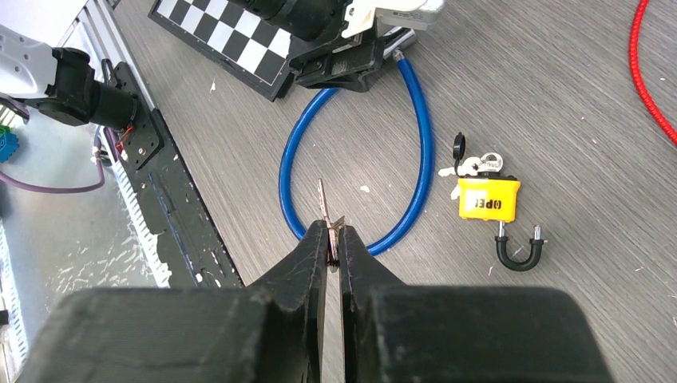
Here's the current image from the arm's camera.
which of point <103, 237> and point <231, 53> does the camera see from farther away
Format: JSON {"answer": "point <103, 237>"}
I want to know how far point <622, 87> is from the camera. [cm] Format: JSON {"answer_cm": 27.8}
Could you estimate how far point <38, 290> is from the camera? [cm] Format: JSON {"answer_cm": 61.1}
